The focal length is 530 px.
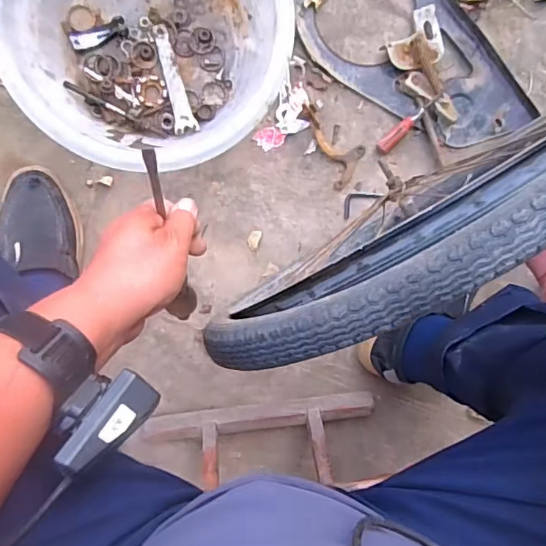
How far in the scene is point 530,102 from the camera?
748 millimetres

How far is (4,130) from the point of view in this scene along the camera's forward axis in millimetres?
703

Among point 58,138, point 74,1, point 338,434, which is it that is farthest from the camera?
point 338,434

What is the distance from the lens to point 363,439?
771 millimetres

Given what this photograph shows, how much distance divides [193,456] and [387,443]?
283 millimetres

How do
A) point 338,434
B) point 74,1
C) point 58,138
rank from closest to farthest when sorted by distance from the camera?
point 58,138, point 74,1, point 338,434

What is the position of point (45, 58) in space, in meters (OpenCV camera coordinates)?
(-0.275, -0.260, 0.668)

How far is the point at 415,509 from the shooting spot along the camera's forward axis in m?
0.402

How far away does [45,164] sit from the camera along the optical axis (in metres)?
0.712

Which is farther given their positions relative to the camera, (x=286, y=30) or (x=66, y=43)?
(x=66, y=43)

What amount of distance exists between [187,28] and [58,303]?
50.6 cm

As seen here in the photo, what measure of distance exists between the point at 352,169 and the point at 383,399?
34.1 centimetres

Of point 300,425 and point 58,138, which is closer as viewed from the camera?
point 58,138

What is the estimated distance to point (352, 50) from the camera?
742 mm

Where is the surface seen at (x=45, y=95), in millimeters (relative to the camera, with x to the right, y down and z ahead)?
(-264, -206, 639)

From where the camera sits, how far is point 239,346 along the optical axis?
0.396 metres

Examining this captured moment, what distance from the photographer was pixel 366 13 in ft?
2.417

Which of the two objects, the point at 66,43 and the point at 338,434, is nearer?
the point at 66,43

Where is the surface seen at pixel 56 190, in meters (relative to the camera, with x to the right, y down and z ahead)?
(-0.273, -0.103, 0.688)

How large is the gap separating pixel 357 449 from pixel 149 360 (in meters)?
0.331

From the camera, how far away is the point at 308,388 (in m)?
0.746

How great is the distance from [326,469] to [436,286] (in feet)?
1.452
